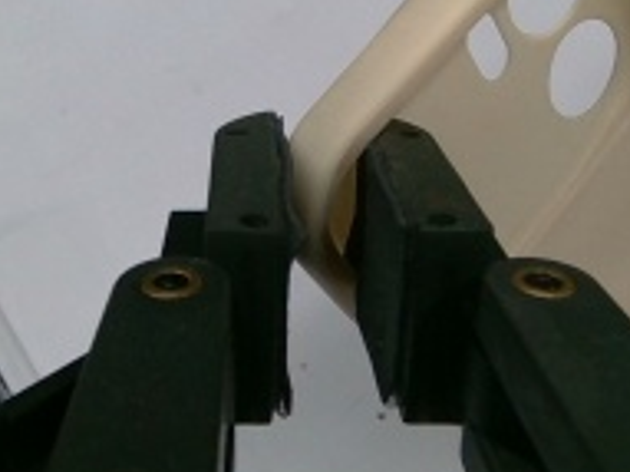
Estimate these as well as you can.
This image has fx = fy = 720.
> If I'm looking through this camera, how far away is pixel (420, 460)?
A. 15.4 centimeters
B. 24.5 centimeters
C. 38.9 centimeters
B
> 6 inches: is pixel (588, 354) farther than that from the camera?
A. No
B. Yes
A
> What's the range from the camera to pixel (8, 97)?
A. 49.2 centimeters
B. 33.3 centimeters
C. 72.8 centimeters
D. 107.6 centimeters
B
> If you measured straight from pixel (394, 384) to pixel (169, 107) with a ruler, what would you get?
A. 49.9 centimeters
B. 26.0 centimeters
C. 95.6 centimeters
B
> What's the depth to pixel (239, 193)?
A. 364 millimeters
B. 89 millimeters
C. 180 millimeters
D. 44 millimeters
B
